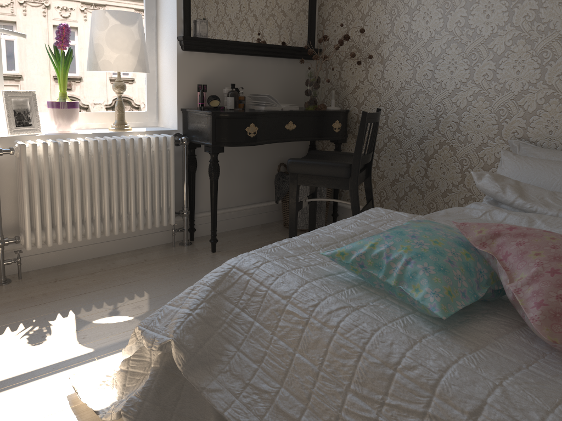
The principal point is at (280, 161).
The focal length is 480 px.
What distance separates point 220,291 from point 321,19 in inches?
103

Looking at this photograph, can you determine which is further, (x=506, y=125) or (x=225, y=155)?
(x=225, y=155)

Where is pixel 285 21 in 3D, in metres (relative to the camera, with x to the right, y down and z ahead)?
(0.03, -0.96, 3.32)

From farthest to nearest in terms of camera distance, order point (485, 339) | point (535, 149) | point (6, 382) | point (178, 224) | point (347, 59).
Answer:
point (347, 59) → point (178, 224) → point (535, 149) → point (6, 382) → point (485, 339)

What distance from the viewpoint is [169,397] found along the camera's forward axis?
123 cm

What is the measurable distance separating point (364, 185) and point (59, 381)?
1861 millimetres

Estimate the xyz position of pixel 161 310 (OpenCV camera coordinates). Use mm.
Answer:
(-338, 420, 1365)

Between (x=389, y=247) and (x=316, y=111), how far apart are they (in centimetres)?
203

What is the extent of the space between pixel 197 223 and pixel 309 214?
715 mm

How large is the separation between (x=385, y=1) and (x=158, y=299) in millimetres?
2199

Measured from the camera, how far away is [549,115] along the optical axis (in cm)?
235

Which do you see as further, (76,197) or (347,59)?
(347,59)

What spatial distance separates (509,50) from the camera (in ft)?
8.11

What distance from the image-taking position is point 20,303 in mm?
2118

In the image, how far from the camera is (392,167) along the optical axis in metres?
3.10

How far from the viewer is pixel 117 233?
2.60m

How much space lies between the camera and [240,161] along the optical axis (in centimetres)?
325

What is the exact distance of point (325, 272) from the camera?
4.05 feet

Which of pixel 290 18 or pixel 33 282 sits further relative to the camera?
pixel 290 18

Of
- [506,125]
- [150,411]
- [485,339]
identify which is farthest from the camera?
[506,125]

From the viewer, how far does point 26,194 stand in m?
2.28

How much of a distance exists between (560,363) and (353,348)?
367mm

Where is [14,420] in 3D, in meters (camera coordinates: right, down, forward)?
(-0.77, 0.75, 1.39)
